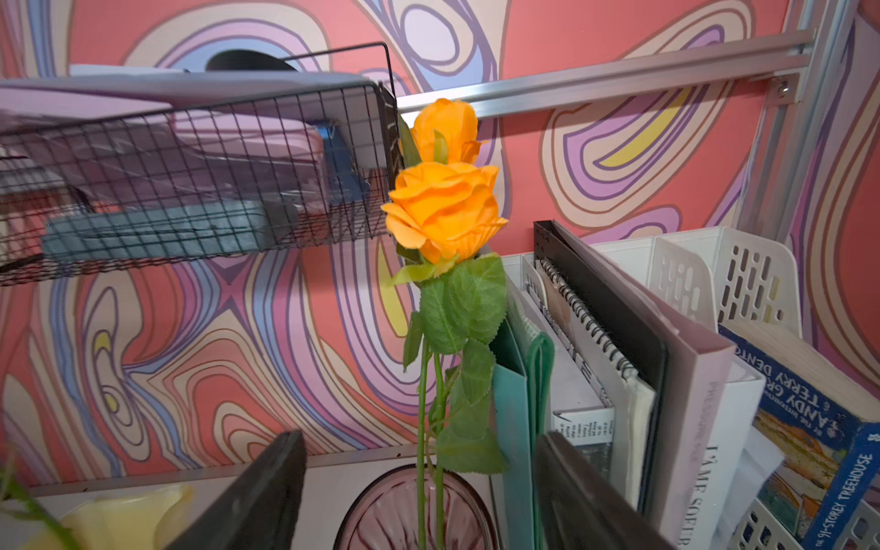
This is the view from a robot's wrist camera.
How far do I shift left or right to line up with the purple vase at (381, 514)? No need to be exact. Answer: Left by 3 cm.
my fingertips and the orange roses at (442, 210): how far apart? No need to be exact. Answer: 11 cm.
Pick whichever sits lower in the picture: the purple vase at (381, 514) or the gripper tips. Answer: The purple vase at (381, 514).
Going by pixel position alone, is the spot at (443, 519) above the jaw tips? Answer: No.
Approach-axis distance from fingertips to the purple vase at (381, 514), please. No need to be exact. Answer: 6 cm.
